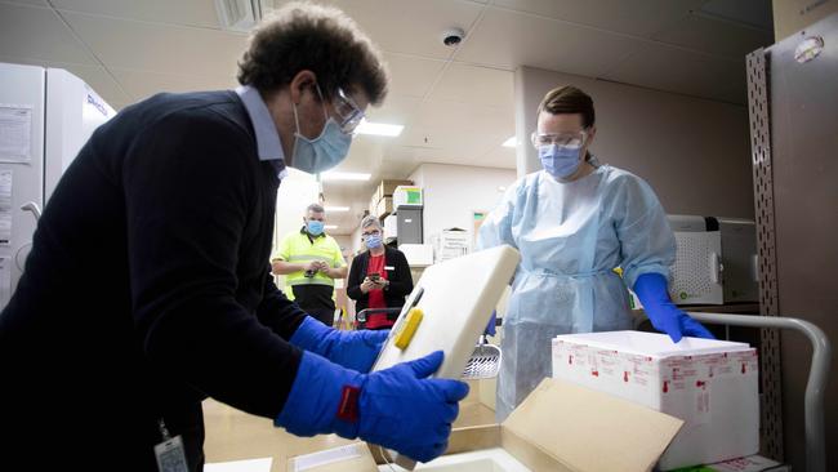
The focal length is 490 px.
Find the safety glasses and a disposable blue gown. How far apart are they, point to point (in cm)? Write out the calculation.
Safety glasses: pixel (558, 139), depth ≈ 149.6 cm
Disposable blue gown: pixel (571, 263), depth ≈ 145.7 cm
Gap across the image ≈ 37.7 cm
Depth gap = 149.6 − 145.7 = 3.9 cm
Straight-line distance = √(gap across the image² + depth gap²) = √(37.7² + 3.9²) = 37.9 cm
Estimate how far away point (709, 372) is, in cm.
91.7
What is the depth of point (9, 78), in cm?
151.2
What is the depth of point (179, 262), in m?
0.62
